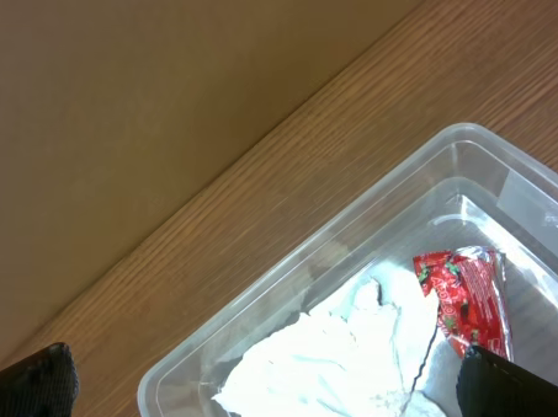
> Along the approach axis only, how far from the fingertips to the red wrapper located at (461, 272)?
19.4 cm
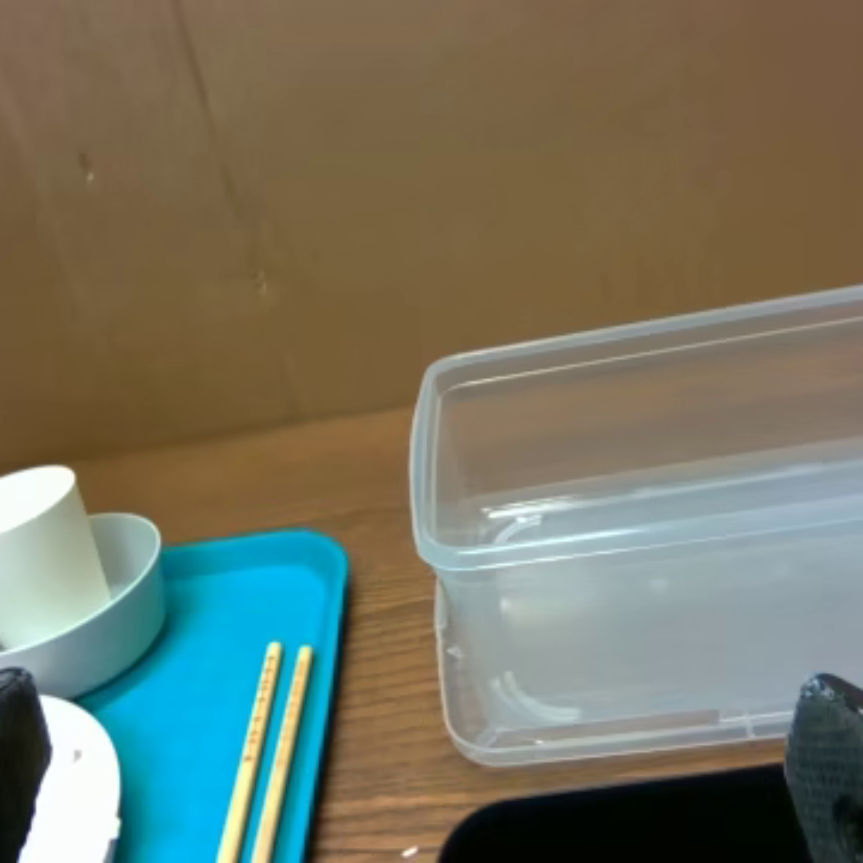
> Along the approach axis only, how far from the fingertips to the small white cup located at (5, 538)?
24.0 cm
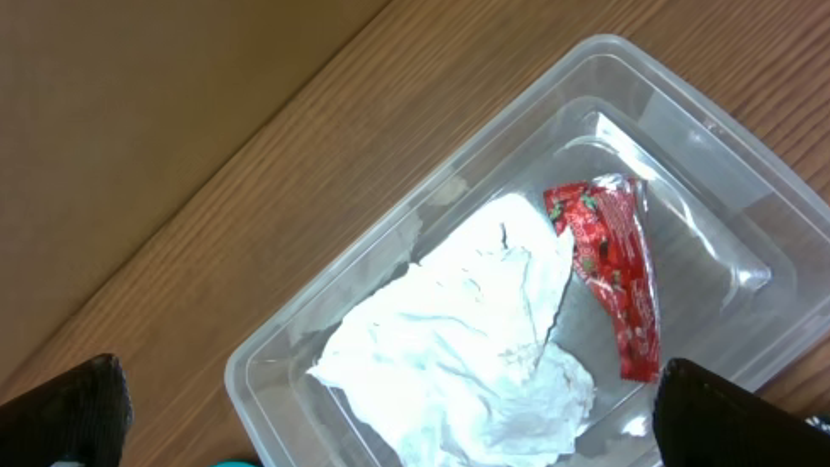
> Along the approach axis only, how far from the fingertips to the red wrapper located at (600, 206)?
25.9 cm
